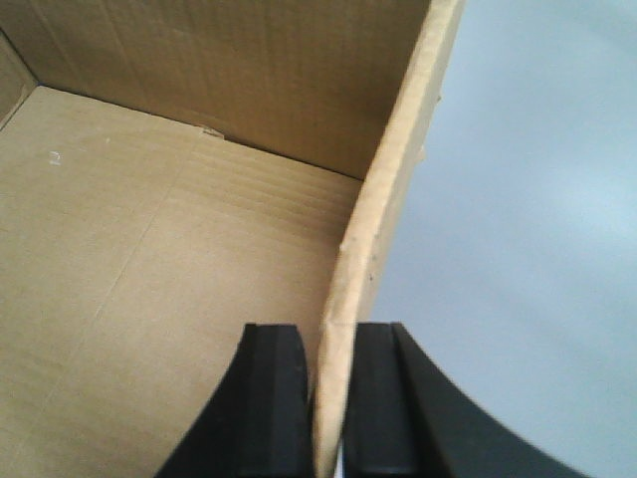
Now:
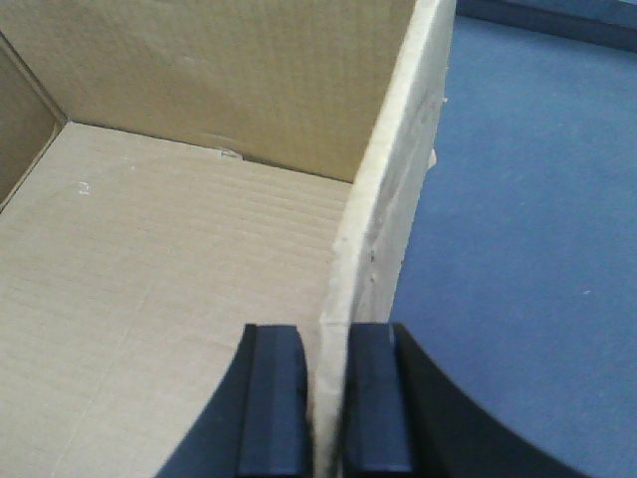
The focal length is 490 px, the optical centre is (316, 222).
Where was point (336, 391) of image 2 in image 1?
moved
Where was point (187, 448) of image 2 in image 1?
on the gripper
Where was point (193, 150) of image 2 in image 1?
[173, 129]
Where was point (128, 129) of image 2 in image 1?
[102, 100]
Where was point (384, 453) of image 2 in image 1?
on the gripper
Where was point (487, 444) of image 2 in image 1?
on the gripper
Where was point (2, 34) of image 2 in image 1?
out of view
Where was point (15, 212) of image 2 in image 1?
out of view
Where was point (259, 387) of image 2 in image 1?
on the gripper
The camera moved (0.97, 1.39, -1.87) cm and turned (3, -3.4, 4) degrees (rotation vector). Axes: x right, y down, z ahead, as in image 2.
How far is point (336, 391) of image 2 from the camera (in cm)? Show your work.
In image 1: it moved, so can't triangulate
Depth by eye: about 8.9 cm
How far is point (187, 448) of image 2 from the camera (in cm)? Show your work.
In image 1: it moves with the camera, so can't triangulate
Depth by eye: about 7.0 cm
